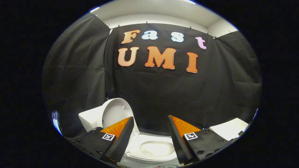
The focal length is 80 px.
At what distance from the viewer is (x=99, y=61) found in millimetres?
916

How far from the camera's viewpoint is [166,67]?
0.942m

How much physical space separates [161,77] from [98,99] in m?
0.947

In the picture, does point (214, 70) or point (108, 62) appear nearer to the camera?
point (214, 70)

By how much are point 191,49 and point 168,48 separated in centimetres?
34.9

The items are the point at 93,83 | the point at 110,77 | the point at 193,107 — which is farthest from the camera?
the point at 110,77

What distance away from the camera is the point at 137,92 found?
1.028m

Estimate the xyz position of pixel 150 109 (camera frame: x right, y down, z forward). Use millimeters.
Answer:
(-15, 363, 1017)

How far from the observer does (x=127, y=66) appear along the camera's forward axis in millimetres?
1022

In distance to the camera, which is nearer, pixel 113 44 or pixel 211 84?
pixel 211 84

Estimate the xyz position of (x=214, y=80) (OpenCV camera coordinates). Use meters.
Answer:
(0.934, -0.121, 0.860)

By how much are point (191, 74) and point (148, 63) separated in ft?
1.958

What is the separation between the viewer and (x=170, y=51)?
916 millimetres

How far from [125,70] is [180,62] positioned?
2.567 ft

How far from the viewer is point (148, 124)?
104.4 cm

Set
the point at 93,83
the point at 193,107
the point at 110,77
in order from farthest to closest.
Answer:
the point at 110,77 → the point at 193,107 → the point at 93,83

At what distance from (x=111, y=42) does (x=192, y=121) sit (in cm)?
206.0

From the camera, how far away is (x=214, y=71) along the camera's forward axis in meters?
0.846

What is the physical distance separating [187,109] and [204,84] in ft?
1.540

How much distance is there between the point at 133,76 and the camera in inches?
40.08

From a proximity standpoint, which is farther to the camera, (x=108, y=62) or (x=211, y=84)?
(x=108, y=62)

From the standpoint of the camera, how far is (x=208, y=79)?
88.0 cm

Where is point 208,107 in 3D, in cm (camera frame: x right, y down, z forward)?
(86.0, 35.1, 89.8)
